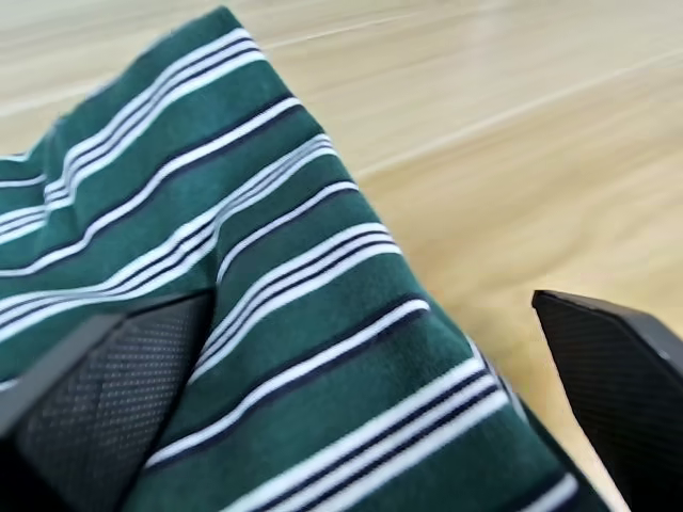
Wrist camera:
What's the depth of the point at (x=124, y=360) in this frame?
about 0.060 m
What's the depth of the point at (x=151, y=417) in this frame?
about 0.066 m
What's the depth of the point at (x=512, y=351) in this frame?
about 0.102 m
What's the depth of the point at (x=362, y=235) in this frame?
about 0.081 m
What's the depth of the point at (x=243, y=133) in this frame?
about 0.106 m
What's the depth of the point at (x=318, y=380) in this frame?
about 0.070 m
